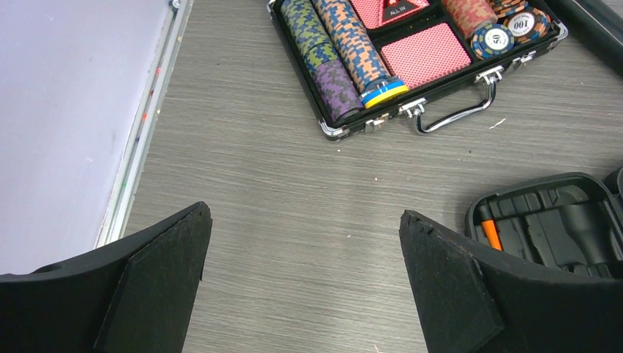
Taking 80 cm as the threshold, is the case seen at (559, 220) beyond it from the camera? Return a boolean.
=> False
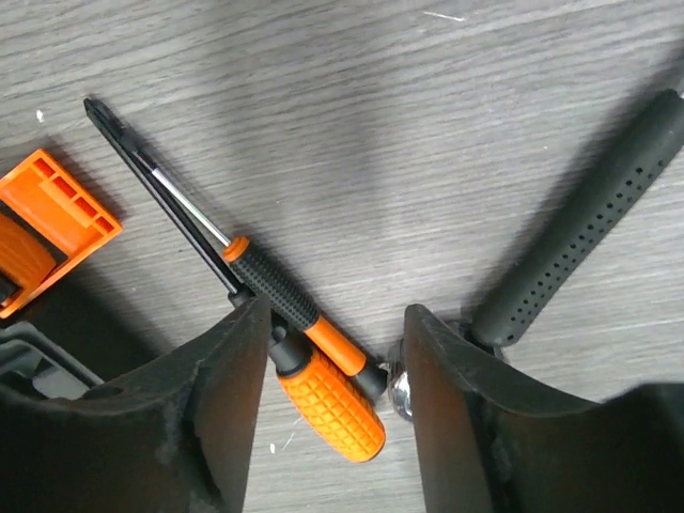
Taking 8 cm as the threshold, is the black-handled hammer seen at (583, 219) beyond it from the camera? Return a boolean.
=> True
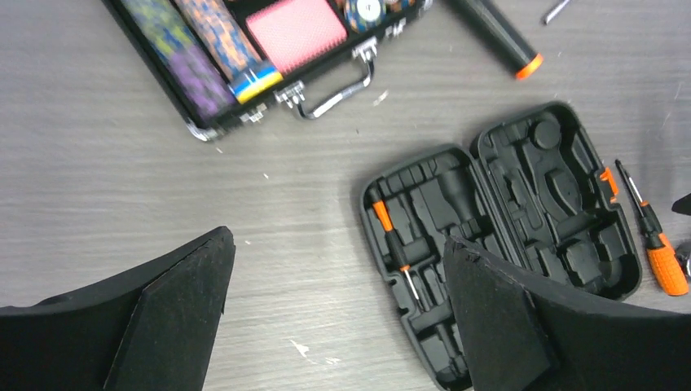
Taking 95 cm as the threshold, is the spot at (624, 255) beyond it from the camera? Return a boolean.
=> False
